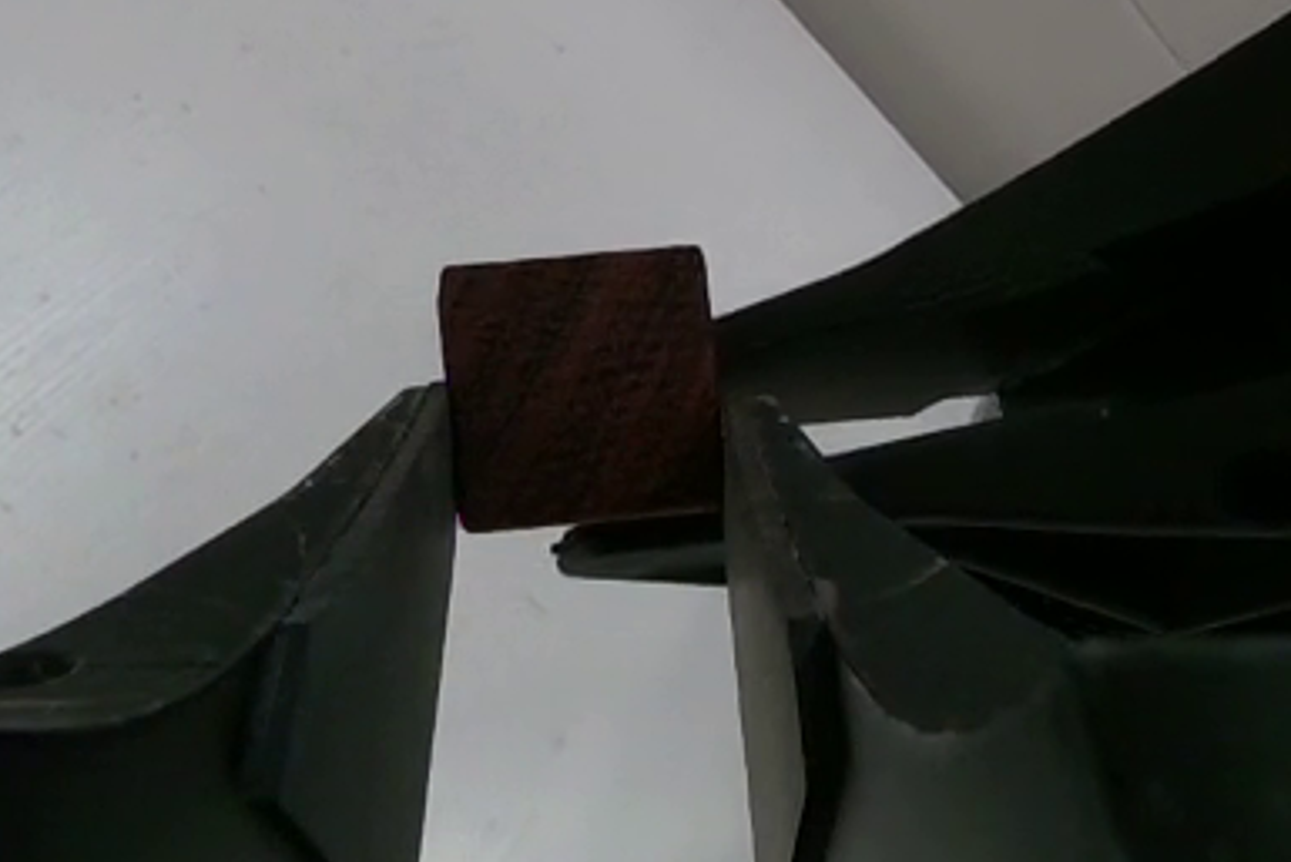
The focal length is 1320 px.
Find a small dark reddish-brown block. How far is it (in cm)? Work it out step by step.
Pixel: (578, 360)
Opposite edges: (450, 401), (714, 377)
Size in pixels = √((714 − 450)² + (401 − 377)²) = 265 px
True size ≈ 2.9 cm
Distance = focal length × true size ÷ size in pixels = 1320 × 2.9 ÷ 265 = 14.4 cm
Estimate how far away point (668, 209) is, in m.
0.666
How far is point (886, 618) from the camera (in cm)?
8.2
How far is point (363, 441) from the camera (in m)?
0.126
